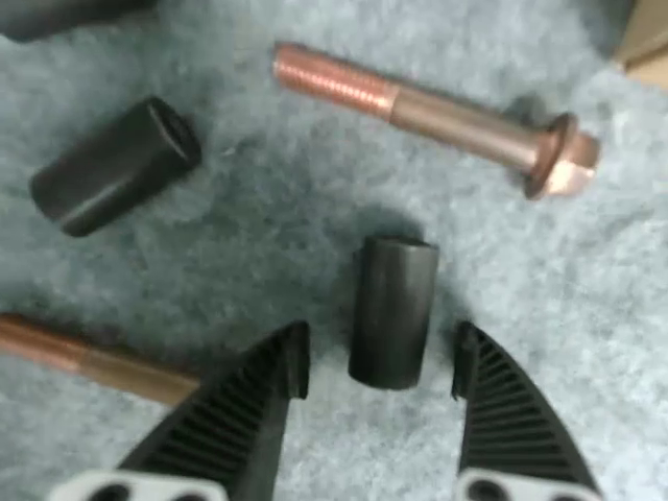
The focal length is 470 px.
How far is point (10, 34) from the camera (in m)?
0.10
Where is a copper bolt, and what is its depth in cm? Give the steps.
Position in the image: (433, 114)
Opposite edges: (292, 90), (594, 167)
Size in the image = sqrt((594 - 292)^2 + (167 - 90)^2) = 312 px
Physical size: about 6.8 cm
Distance from the camera = focal length * physical size / size in the image = 470 * 6.8 / 312 = 10.2 cm
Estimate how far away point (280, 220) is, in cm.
11.4
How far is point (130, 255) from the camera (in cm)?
11.6
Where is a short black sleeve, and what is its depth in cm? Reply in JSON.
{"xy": [394, 297], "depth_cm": 10.4}
